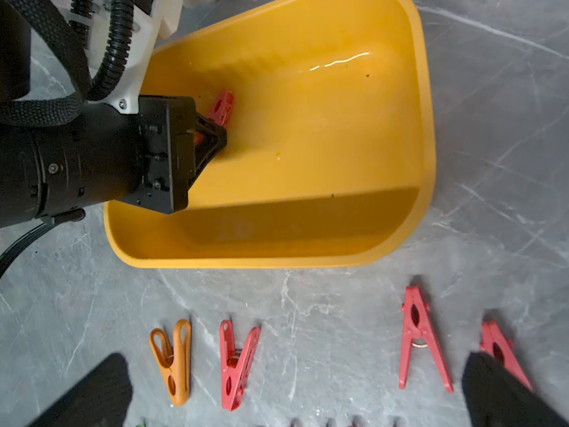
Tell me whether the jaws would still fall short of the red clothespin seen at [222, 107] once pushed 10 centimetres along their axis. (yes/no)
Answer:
yes
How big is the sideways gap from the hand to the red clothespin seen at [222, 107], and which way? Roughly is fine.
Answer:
left: 6 centimetres
